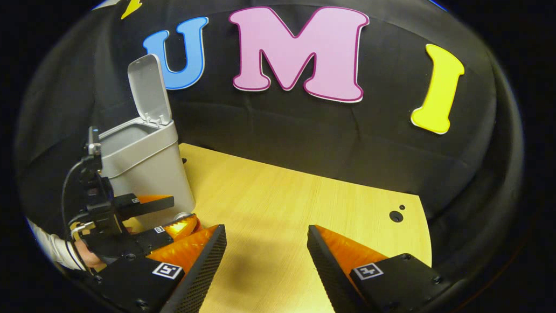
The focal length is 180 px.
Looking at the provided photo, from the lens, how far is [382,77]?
343 mm

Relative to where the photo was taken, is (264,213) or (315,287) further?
(264,213)

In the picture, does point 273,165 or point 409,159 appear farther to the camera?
point 273,165

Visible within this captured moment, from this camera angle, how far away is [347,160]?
556 mm

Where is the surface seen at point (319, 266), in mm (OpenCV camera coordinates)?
(34, 94, 103)

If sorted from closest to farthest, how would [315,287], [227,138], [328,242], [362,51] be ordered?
[328,242] < [315,287] < [362,51] < [227,138]

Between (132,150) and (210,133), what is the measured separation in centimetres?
43.6

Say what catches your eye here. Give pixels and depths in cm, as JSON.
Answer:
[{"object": "garbage bin", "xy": [147, 166], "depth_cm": 28.3}]

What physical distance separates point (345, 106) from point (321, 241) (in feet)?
1.40

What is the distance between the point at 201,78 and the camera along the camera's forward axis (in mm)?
492

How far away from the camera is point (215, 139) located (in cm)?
68.1

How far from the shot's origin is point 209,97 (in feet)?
1.77

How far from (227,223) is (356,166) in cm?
46.7

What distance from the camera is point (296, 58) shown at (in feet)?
1.26

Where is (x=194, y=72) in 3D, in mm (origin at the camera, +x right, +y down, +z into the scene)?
(-277, -327, 472)

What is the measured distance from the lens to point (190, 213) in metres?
0.46

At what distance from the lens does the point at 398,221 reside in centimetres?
44.2

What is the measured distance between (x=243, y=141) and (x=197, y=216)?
0.35 metres
